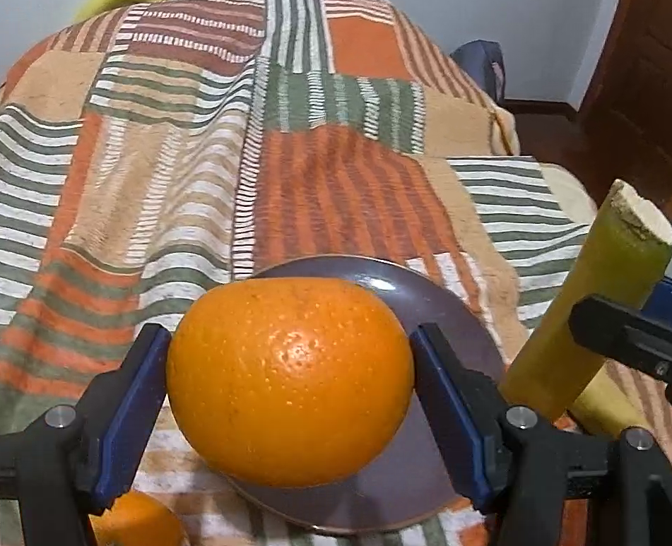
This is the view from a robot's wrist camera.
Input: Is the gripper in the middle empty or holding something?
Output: It is holding something between its two fingers.
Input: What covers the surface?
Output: A patchwork cloth with striped and plain patches covers it.
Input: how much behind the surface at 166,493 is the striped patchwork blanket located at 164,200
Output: Approx. 15.2 cm
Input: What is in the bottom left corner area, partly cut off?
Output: It is a round orange fruit, partly hidden by the gripper.
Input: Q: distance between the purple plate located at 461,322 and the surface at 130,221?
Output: Approx. 26.8 cm
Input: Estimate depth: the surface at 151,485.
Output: Approx. 19.9 cm
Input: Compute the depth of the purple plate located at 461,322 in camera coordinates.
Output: Approx. 29.2 cm
